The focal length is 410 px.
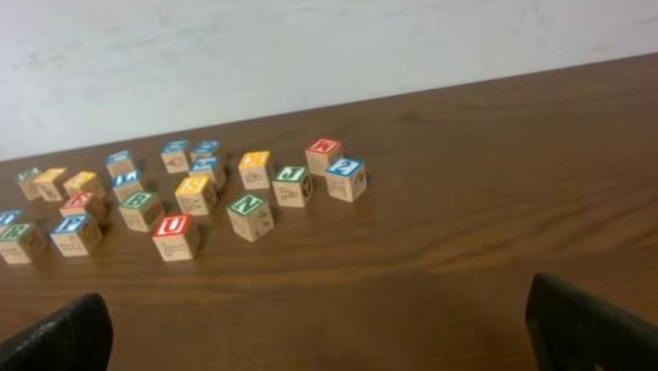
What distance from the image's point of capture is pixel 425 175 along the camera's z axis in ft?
1.40

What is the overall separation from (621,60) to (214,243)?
0.60 m

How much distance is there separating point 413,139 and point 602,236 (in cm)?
22.1

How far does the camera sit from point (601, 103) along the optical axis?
1.621ft

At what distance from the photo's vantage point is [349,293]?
12.39 inches

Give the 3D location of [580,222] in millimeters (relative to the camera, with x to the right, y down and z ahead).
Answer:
(202, 29, 340)

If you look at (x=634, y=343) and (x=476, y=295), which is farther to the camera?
(x=476, y=295)

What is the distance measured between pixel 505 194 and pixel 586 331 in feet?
1.07

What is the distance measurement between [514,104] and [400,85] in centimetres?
15.7

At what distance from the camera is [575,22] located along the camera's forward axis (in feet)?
1.85

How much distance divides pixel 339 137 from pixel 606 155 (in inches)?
11.17

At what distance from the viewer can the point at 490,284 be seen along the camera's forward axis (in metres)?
0.30

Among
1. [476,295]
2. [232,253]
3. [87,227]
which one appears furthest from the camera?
[87,227]

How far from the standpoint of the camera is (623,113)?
467 mm

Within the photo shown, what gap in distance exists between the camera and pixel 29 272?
0.39 m

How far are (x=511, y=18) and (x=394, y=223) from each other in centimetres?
36.9

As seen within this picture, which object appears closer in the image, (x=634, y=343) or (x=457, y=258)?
(x=634, y=343)

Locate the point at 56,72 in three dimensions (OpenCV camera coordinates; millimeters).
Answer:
(-399, -165, 570)

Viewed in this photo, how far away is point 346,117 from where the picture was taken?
22.55 inches

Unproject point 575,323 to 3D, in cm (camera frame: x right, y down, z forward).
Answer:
(4.6, 2.6, 8.0)

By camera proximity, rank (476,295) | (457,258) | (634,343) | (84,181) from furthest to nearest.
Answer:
(84,181) → (457,258) → (476,295) → (634,343)

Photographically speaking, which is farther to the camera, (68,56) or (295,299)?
(68,56)

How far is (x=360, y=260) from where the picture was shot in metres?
0.34
